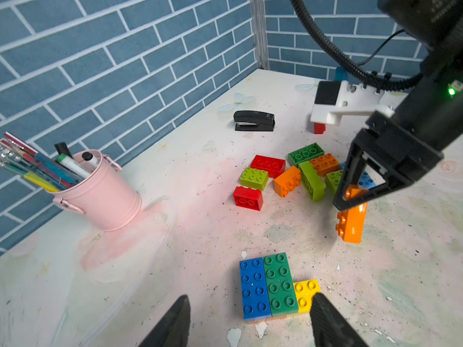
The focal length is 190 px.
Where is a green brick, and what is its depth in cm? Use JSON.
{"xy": [283, 299], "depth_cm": 22.8}
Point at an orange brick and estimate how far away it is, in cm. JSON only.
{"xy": [325, 164], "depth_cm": 36.2}
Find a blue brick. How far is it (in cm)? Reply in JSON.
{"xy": [38, 88], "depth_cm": 36.0}
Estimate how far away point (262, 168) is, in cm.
38.1
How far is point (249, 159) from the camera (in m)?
0.438
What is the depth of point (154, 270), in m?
0.318
